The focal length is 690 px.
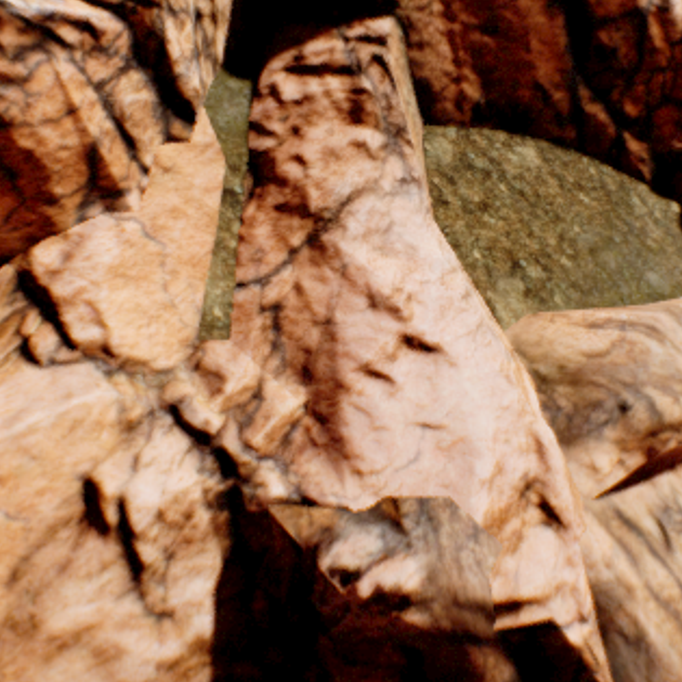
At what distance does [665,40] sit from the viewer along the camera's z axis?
16935 mm

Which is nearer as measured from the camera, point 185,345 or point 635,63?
point 185,345

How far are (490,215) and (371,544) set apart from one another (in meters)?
8.63

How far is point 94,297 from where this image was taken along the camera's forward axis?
41.0ft

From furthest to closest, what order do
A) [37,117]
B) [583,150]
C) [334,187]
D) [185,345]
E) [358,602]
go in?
[583,150]
[334,187]
[185,345]
[37,117]
[358,602]

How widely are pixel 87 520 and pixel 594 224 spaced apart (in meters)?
12.8

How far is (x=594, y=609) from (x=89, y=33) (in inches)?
487

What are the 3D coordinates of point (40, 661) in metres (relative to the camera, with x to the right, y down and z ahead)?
(-4.06, 4.24, 10.97)

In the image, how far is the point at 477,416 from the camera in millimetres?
12061

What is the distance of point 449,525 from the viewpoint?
11.0 metres

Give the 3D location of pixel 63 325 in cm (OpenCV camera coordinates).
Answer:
(-461, -37, 1231)

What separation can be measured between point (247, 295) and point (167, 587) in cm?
508

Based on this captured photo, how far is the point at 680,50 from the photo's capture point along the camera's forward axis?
17065mm

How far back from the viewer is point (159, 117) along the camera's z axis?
44.2ft

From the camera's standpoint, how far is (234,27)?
15.6 meters

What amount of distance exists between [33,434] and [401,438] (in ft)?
18.3

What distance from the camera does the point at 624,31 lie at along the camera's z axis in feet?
54.4

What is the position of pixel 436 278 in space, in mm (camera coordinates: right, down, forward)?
(1947, -1317, 13795)

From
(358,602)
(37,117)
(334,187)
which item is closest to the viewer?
(358,602)

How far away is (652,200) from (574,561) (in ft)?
36.0

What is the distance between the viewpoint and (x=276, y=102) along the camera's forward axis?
595 inches

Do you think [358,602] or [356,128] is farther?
[356,128]

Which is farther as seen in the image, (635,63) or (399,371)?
(635,63)
